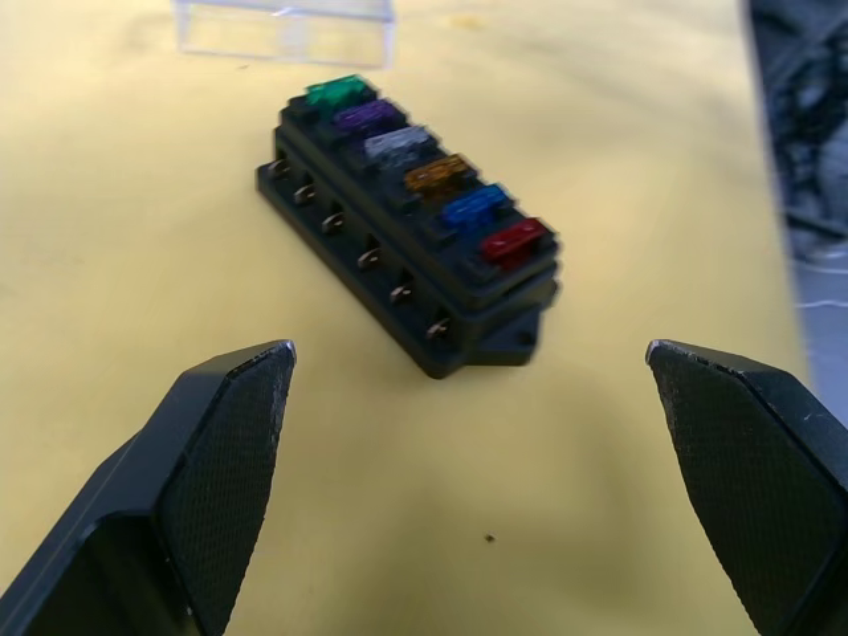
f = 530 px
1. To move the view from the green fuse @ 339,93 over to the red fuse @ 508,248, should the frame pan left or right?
right
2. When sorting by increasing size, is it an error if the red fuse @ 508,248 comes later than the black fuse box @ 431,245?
yes
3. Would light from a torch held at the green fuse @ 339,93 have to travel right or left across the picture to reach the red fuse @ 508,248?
right
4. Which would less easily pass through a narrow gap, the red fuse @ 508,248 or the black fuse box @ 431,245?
the black fuse box
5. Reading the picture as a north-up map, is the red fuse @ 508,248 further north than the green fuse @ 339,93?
no
